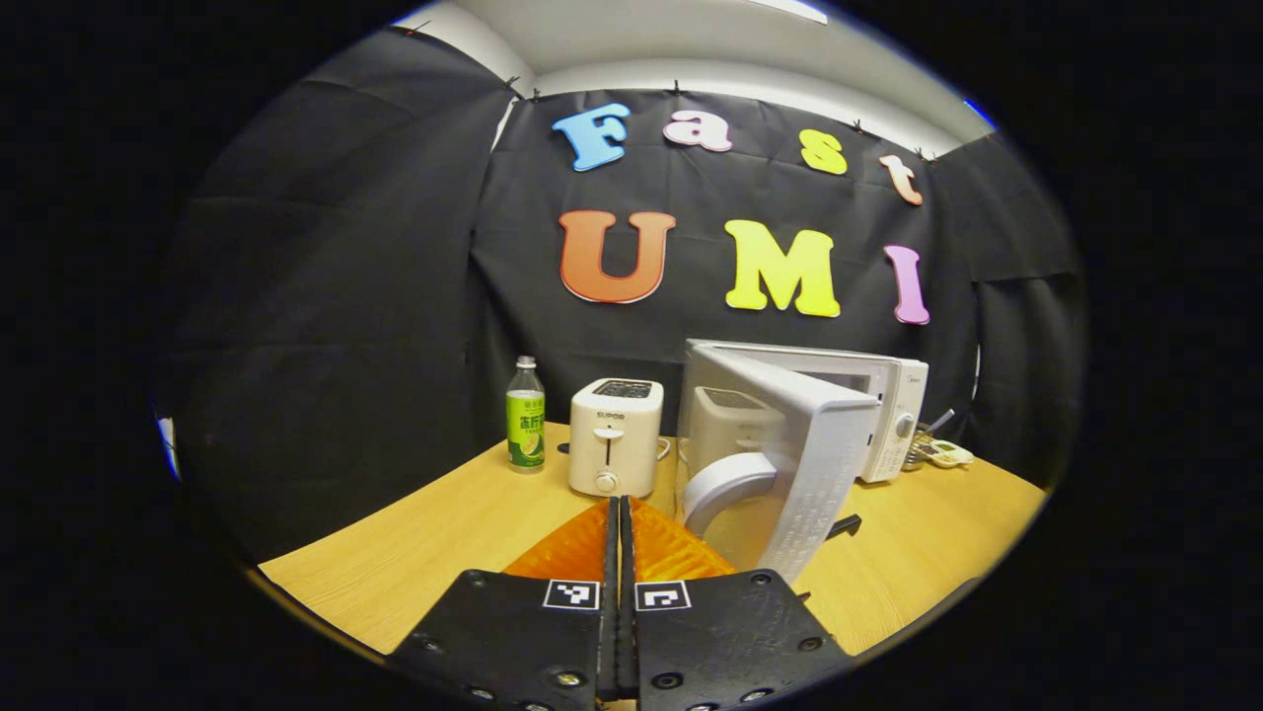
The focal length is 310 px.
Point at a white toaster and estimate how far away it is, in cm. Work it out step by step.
Pixel: (615, 450)
Edge pixels: (570, 434), (659, 442)
Apparent size = √((659 − 570)² + (442 − 434)²) = 89 px
Physical size ≈ 11.8 cm
Depth = focal length × physical size ÷ apparent size = 310 × 11.8 ÷ 89 = 41.1 cm
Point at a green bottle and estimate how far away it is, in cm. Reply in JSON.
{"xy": [525, 415], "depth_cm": 44.5}
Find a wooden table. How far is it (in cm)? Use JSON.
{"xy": [424, 538], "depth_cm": 23.9}
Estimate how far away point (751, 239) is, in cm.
76.8
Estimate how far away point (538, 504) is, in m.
0.368
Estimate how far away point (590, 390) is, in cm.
45.4
